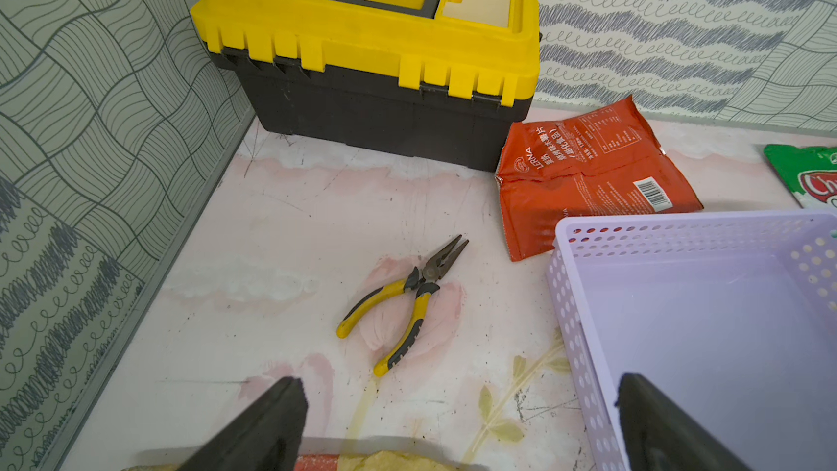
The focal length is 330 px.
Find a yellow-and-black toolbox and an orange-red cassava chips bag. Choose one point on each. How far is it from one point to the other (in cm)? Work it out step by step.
Yellow-and-black toolbox: pixel (380, 50), depth ~ 32.4 cm
Orange-red cassava chips bag: pixel (586, 164), depth ~ 46.6 cm
Offset in the image plane ~ 27.1 cm
Depth offset = 46.6 - 32.4 = 14.2 cm
Distance = sqrt(offset in the image plane**2 + depth offset**2) = sqrt(27.1**2 + 14.2**2) = 30.6 cm
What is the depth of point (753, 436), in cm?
30.0
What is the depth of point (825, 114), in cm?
59.8
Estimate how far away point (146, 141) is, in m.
0.36
